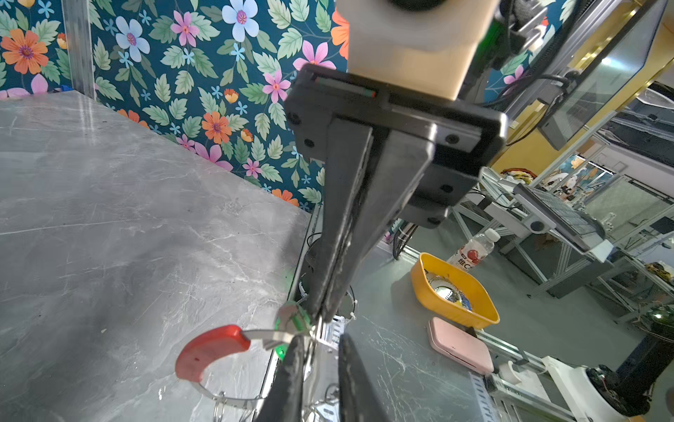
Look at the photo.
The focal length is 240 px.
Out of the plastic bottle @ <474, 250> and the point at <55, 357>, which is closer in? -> point at <55, 357>
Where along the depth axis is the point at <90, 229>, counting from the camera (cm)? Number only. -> 40.0
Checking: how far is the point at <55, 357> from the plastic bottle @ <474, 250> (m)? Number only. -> 0.939
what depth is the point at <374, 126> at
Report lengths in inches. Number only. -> 4.1
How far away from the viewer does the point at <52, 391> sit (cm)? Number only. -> 26.3
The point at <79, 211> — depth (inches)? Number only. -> 16.3
